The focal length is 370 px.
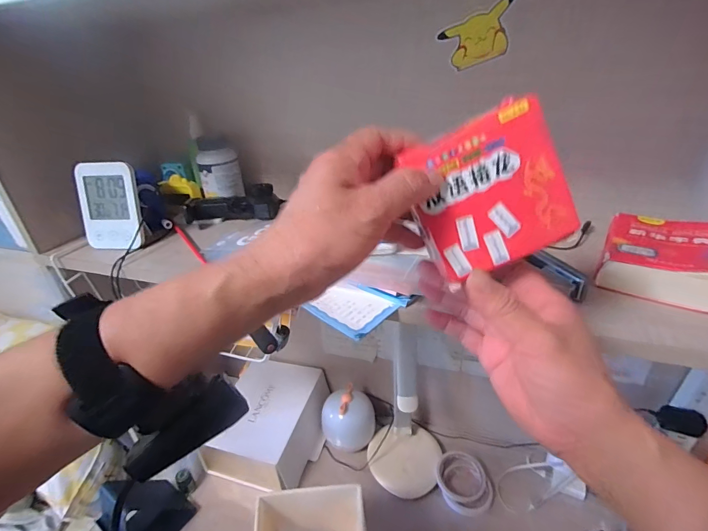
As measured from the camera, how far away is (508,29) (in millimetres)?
465

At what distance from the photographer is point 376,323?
14.10 inches

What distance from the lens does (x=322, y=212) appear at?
0.192 meters

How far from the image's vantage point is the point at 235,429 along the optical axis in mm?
744

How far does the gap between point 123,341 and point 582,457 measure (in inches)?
10.14

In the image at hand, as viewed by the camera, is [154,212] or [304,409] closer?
[154,212]

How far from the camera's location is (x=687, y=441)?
0.628 m

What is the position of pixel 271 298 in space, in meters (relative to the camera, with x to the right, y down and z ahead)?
(-0.043, 0.018, 0.193)

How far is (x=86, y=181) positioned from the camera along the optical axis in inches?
19.82

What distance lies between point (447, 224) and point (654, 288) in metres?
0.266

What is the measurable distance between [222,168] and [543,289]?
535 millimetres

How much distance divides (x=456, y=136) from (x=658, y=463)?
20.8 centimetres

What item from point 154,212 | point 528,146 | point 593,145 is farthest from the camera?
point 154,212

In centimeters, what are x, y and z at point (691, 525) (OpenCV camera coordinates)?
(17.2, 13.3, 19.4)

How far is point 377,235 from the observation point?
201 mm

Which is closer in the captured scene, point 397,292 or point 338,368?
point 397,292

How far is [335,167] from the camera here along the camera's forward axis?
0.203 meters

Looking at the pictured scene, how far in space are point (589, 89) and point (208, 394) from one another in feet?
1.771

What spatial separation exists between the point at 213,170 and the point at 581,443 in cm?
59.4

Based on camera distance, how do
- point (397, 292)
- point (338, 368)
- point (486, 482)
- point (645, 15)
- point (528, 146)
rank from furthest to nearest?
point (338, 368)
point (486, 482)
point (645, 15)
point (397, 292)
point (528, 146)

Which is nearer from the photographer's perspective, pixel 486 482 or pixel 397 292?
pixel 397 292

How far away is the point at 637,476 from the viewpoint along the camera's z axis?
0.675ft

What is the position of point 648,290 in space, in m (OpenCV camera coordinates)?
(0.281, 0.024, 0.366)
